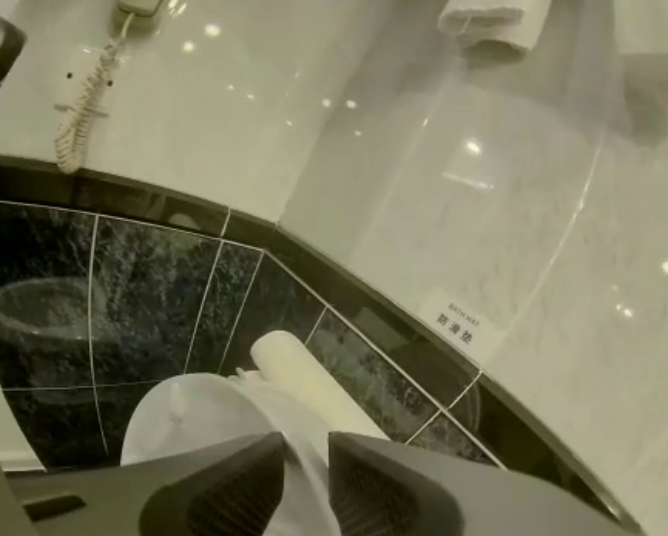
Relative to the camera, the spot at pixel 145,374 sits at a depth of 0.421 metres.
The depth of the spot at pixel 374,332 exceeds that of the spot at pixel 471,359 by 0.083 metres.
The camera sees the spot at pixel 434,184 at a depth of 0.310 metres.
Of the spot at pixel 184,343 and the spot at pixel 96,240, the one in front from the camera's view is the spot at pixel 96,240.
